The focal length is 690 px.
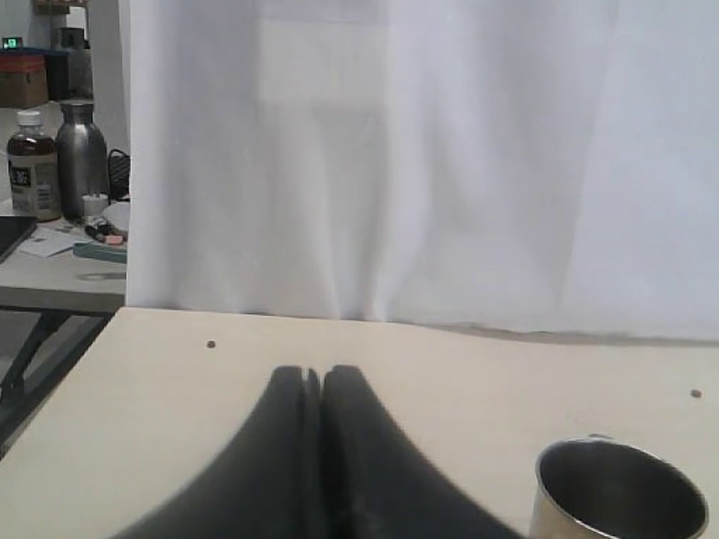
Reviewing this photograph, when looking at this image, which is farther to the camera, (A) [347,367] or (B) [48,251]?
(B) [48,251]

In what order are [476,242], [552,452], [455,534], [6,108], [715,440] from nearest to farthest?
[455,534] < [552,452] < [715,440] < [476,242] < [6,108]

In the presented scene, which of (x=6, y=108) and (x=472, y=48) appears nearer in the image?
(x=472, y=48)

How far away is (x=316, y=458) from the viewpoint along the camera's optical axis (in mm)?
101

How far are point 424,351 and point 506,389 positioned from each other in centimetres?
9.1

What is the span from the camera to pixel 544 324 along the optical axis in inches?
28.24

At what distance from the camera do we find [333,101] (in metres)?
0.636

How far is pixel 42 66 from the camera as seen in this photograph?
4613 millimetres

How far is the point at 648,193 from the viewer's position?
2.191 feet

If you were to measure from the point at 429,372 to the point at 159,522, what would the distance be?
0.570 metres

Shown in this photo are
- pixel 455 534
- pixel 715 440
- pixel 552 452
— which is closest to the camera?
pixel 455 534

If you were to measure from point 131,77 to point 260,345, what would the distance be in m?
0.277

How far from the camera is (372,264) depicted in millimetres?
695

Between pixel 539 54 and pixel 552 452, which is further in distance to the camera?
pixel 539 54

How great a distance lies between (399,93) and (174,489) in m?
0.385

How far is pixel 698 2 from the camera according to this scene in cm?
60.9

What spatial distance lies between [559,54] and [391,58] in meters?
0.149

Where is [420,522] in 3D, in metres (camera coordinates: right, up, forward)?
(0.006, -0.025, 0.069)

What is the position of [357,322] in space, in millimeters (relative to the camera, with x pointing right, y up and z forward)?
(-2, -55, 720)

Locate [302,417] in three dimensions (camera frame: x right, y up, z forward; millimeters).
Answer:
(-8, -20, 95)

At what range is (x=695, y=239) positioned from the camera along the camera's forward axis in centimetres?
68.4

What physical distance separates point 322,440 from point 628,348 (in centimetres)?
65.9

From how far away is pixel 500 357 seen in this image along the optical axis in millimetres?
664
